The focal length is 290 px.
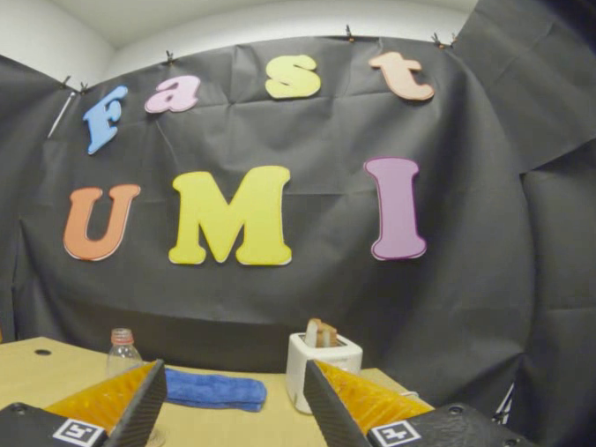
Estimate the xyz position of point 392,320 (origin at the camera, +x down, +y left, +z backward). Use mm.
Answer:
(278, -266, -713)

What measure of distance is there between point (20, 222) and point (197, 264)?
0.93m

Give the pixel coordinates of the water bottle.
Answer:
[123,352]

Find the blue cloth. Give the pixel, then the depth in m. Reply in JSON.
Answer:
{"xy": [214, 390], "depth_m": 0.509}

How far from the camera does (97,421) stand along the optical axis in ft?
0.18

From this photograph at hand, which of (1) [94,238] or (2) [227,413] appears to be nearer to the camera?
(2) [227,413]

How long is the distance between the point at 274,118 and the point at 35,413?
0.95m

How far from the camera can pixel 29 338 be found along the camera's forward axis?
70.1cm

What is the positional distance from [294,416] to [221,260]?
503 millimetres

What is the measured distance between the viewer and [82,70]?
118.8 centimetres

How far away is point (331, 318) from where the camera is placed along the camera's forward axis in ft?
2.39

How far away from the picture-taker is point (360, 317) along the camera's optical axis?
723 mm

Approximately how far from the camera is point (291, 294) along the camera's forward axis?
0.74 m

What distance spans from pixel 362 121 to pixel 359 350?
0.71 meters

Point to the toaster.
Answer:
(323, 356)

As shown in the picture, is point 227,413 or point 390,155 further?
point 390,155

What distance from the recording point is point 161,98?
989 millimetres

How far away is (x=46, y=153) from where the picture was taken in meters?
0.98

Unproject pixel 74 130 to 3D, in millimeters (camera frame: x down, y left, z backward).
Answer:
(-565, 1019, -1031)

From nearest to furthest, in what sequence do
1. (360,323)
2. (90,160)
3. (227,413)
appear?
(227,413) < (360,323) < (90,160)
